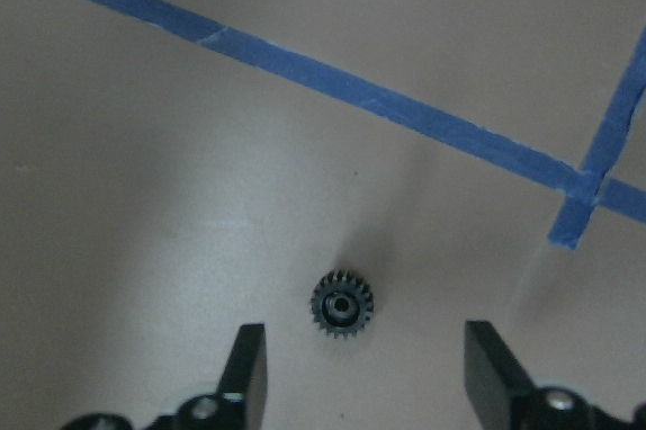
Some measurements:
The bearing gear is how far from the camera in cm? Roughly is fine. 18
